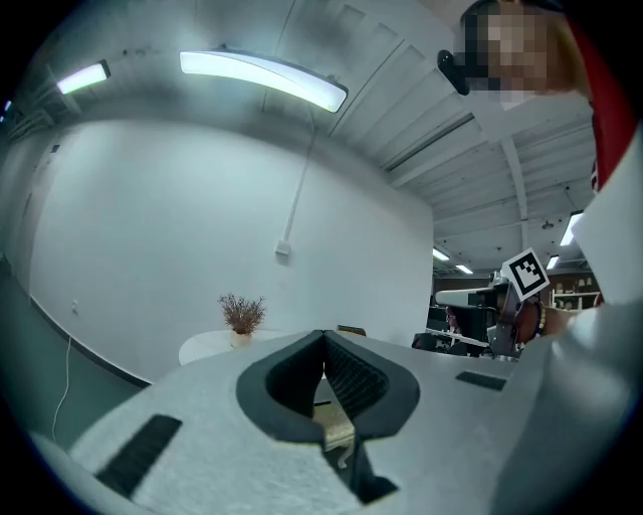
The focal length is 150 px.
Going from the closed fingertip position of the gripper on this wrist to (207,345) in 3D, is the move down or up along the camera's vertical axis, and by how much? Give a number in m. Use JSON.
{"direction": "down", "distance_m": 0.366}

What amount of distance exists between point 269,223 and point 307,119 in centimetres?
118.4

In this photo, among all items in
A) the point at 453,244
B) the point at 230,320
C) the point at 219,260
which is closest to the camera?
the point at 230,320

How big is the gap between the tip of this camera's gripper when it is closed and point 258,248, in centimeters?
101.4

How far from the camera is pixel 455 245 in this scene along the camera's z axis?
3.16 metres

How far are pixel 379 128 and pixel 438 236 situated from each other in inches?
116.34

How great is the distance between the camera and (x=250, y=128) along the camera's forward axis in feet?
3.49

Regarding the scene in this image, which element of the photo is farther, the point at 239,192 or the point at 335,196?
the point at 335,196

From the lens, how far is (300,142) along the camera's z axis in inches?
49.04

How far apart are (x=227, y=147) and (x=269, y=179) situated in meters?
0.48

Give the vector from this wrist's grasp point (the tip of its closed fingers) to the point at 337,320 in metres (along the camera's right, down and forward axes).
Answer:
(0.126, 0.479, 1.085)

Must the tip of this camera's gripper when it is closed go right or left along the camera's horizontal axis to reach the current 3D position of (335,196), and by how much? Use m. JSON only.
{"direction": "right", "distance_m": 0.120}

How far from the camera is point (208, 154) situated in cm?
90.8

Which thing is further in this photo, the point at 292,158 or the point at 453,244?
the point at 453,244

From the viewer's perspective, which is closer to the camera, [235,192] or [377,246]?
[235,192]

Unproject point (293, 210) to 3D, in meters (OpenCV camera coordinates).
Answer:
(-0.212, -0.357, 1.147)

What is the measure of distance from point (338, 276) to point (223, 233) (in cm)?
92.1

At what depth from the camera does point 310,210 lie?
3.954 ft

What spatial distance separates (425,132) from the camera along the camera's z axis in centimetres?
103.7

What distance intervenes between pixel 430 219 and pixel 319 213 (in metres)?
1.86

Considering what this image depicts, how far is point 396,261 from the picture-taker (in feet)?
5.06

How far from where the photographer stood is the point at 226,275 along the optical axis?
0.91 meters

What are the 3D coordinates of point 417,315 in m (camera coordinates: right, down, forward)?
(1.207, 0.740, 1.637)

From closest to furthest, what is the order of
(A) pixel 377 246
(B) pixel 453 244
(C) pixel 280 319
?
(C) pixel 280 319
(A) pixel 377 246
(B) pixel 453 244

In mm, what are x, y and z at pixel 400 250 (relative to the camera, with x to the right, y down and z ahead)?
(894, -59, 1589)

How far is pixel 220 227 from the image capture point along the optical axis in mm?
923

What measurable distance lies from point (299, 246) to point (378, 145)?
55.23 inches
